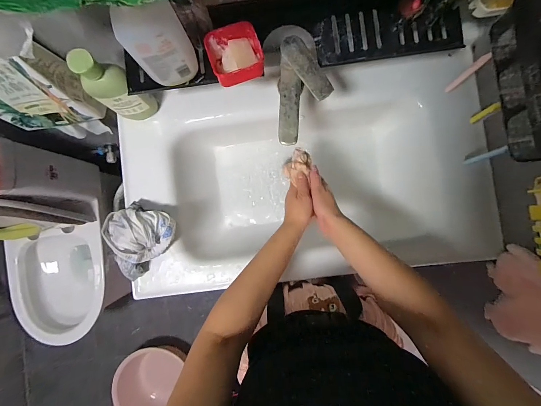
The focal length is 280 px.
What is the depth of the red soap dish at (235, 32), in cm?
47.5
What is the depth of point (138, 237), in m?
0.552
